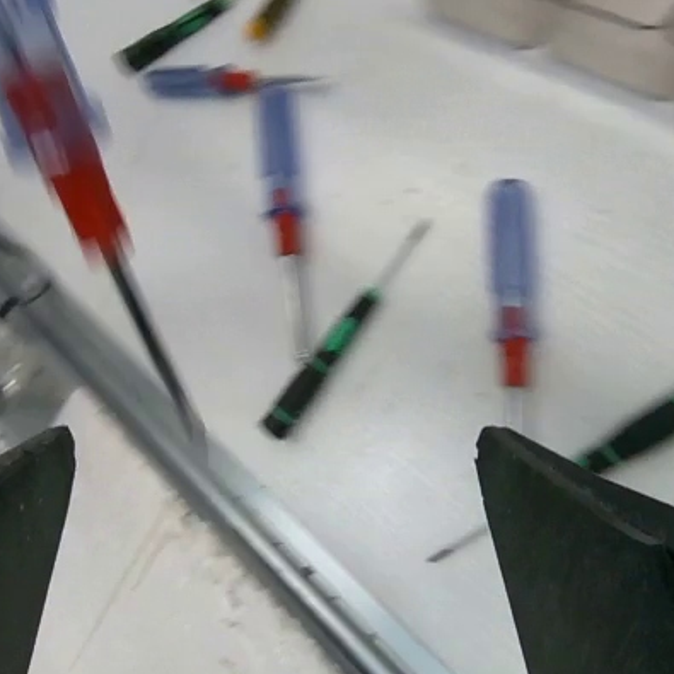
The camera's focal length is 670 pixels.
Is the end effector's horizontal position to the right of the metal rail at (x=396, y=671)?
A: Yes
B: No
Answer: B: No
If the screwdriver at (x=297, y=396) marks the destination, how far should the metal rail at (x=396, y=671) travel left/right, up/down and forward/back as the camera sees it?
A: left: 5 cm, then up: 13 cm, then forward: 5 cm
B: left: 5 cm, then down: 13 cm, then forward: 5 cm
C: right: 5 cm, then down: 13 cm, then forward: 5 cm
D: right: 5 cm, then up: 13 cm, then forward: 5 cm
Answer: A: left: 5 cm, then up: 13 cm, then forward: 5 cm
